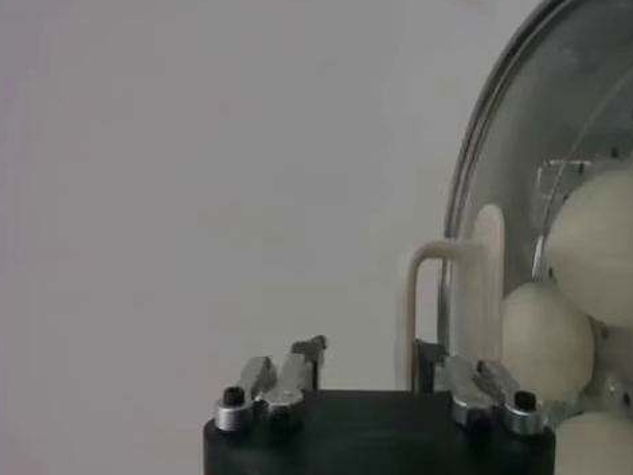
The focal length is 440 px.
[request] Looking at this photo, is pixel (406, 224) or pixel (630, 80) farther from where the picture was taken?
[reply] Pixel (406, 224)
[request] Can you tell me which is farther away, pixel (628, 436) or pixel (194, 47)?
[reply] Pixel (194, 47)
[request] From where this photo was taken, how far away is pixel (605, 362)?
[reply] Around 24.1 cm
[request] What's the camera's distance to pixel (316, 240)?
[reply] Around 53.0 cm
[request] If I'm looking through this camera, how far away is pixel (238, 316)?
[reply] Around 54.1 cm
